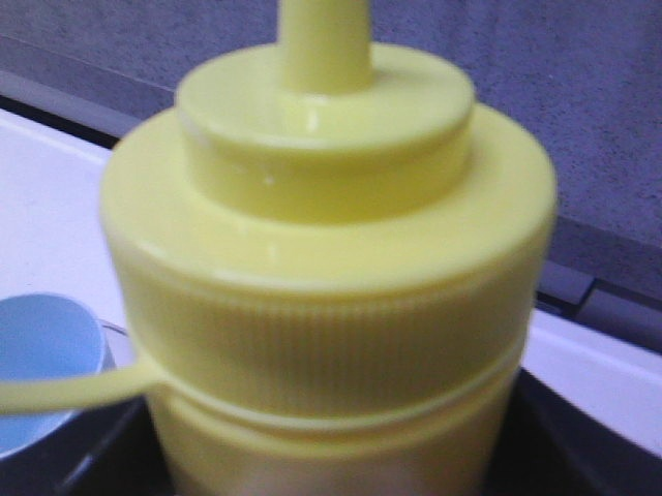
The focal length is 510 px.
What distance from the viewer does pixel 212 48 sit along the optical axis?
17.04 inches

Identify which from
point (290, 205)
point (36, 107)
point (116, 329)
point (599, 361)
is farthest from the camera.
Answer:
point (36, 107)

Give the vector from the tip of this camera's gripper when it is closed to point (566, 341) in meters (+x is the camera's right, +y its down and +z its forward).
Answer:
(0.163, 0.042, 0.242)

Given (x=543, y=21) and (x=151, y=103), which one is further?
(x=151, y=103)

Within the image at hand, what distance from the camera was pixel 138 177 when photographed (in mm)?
65

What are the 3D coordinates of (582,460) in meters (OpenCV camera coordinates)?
(0.032, 0.028, 0.063)

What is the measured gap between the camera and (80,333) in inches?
8.93

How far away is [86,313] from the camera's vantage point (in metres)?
0.220

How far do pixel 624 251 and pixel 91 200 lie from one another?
0.404m

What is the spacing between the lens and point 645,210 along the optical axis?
311 mm

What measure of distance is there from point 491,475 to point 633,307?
34.3 centimetres

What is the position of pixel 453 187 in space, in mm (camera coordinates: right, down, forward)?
(16, -6, 66)

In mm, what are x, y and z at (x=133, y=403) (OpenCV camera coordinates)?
(-28, 25, 75)

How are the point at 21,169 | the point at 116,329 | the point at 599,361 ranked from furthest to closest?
the point at 21,169
the point at 599,361
the point at 116,329

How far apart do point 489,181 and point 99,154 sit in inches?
18.97

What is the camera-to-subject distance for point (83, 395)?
0.073 meters

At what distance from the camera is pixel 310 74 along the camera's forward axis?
2.40 inches

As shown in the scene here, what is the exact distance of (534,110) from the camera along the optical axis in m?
0.384

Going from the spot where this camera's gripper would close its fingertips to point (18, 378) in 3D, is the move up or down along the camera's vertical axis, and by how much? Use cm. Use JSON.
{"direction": "down", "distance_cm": 3.5}

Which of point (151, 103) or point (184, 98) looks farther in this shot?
point (151, 103)

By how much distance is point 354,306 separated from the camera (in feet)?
0.173

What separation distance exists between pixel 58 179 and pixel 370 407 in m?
0.472

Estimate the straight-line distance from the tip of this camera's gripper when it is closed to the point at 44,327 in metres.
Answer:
0.175

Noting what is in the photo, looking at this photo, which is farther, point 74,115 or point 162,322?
point 74,115

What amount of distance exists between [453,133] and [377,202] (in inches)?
0.51

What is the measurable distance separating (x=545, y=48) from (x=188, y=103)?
38.1 centimetres

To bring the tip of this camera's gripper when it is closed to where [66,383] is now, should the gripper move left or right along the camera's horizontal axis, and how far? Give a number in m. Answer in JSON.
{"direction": "left", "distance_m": 0.041}
